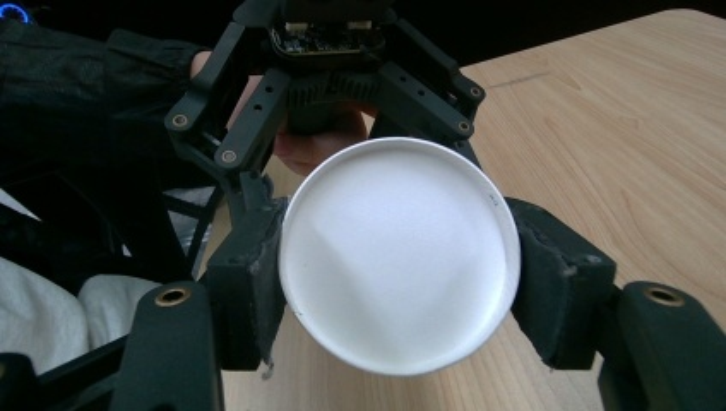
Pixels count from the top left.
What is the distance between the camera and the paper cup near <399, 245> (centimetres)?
about 8.2 cm

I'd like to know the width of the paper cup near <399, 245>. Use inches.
about 2.0 in

